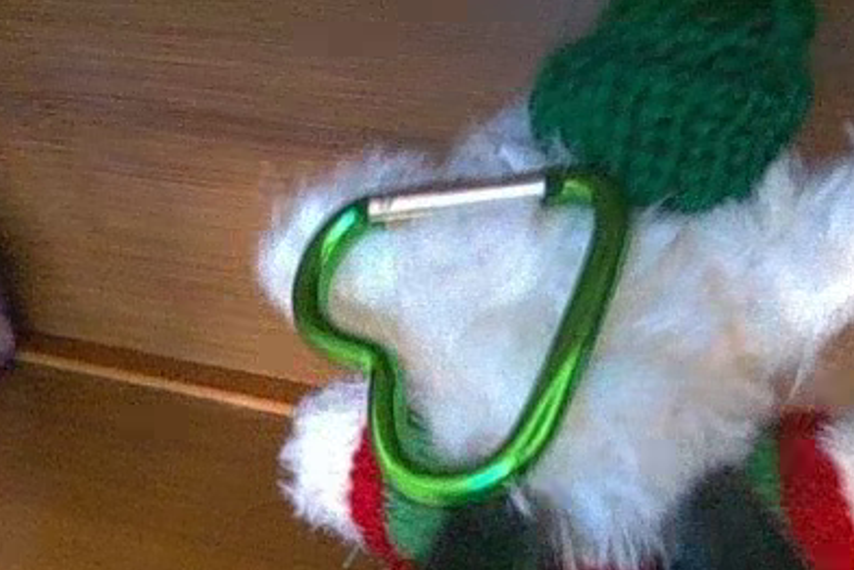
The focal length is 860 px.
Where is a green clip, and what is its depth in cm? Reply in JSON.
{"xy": [433, 486], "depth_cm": 9.0}
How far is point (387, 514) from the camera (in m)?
0.097
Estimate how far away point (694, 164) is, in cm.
9.1
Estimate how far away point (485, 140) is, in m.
0.099
